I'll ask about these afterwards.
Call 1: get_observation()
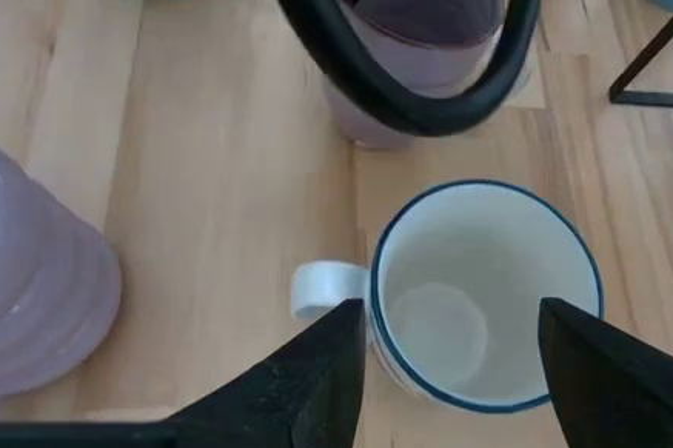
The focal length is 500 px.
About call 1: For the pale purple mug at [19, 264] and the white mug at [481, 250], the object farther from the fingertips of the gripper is the pale purple mug.
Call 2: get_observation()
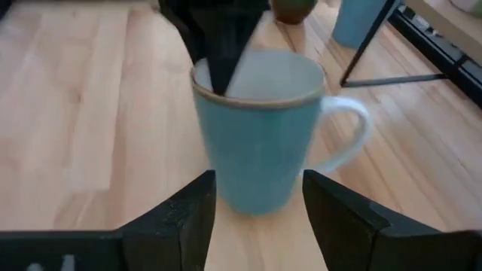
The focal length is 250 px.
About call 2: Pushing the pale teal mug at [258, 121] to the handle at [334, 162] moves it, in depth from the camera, farther
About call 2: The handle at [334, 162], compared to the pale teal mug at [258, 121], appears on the right side in the image.
